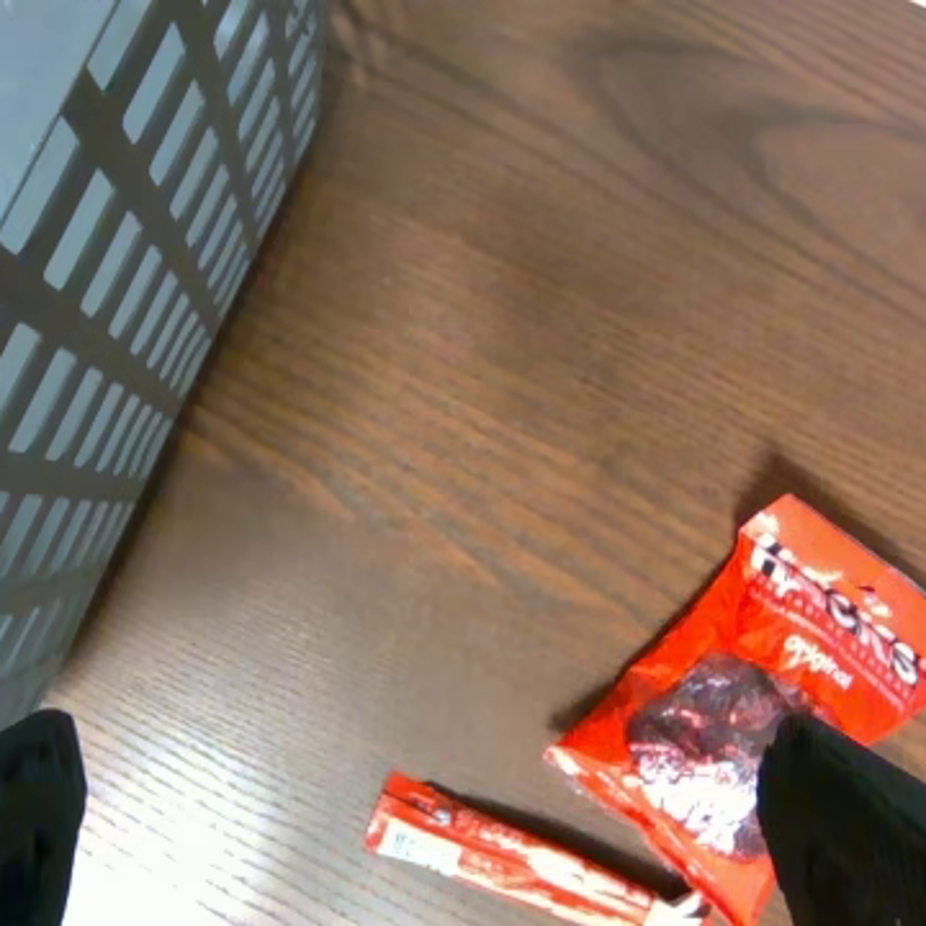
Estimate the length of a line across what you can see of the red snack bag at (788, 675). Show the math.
Real size ≈ 15.2 cm
Endpoints: (649, 837), (883, 567)
Size in pixels = √((883 − 649)² + (837 − 567)²) = 357 px
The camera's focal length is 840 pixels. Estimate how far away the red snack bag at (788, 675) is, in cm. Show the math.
Distance from the camera = focal length × real size / size in pixels = 840 × 15.2 / 357 = 35.8 cm
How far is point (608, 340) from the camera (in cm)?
39.2
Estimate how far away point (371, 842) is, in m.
0.361
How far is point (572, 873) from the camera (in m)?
0.354
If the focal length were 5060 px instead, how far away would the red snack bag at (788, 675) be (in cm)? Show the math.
Distance from the camera = focal length × real size / size in pixels = 5060 × 15.2 / 357 = 215.4 cm
